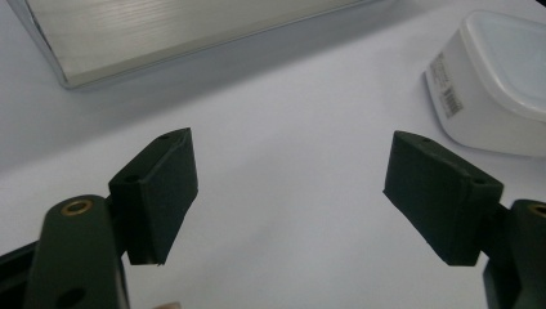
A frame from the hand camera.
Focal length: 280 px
The camera is separated from point 222,243 by 6.6 inches.
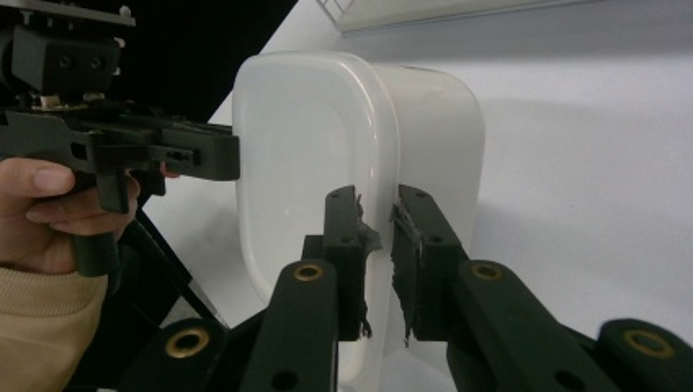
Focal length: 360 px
The camera is separated from point 340,69 by 4.6 inches.
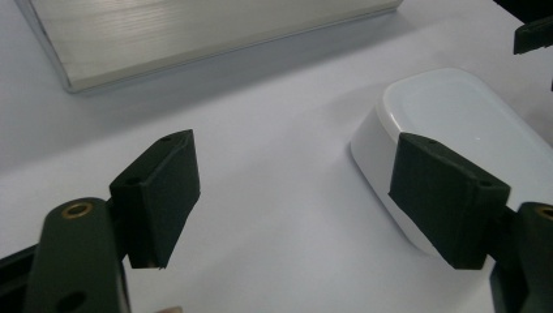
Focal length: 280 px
The camera is separated from point 369,72 by 11.9 inches.
